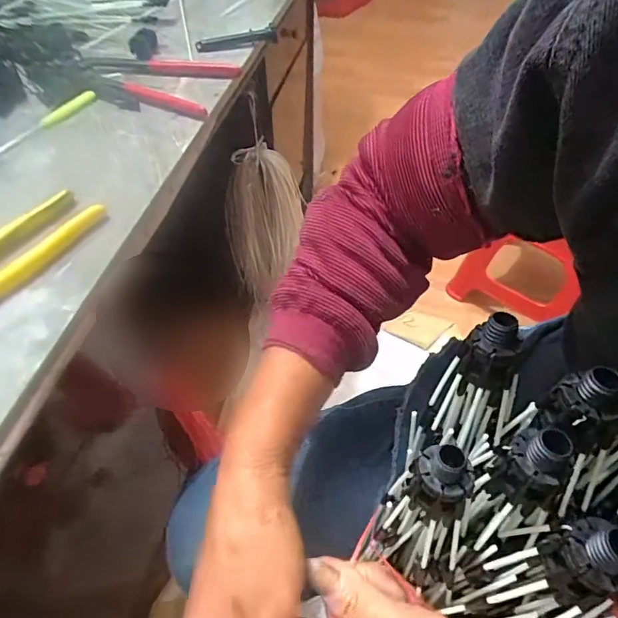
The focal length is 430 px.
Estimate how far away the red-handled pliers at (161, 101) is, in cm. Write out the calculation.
Opposite edges: (84, 62), (241, 73)
Physical size across the line of sight ≈ 16.8 cm
Size in pixels = sqrt((241 - 84)^2 + (73 - 62)^2) = 157 px
Distance from the camera = focal length * physical size / size in pixels = 430 * 16.8 / 157 = 46.0 cm
